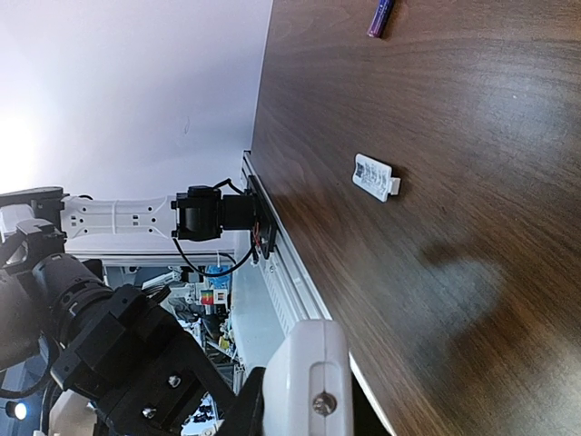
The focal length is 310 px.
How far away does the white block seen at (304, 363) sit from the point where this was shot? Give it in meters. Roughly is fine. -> 0.06 meters
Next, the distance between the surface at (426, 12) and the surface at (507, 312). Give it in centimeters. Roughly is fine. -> 18 centimeters
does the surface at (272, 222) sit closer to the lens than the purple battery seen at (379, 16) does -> no
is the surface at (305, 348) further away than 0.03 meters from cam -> yes
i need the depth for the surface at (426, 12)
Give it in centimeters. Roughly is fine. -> 15 centimeters
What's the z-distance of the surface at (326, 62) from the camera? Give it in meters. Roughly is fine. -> 0.29 meters
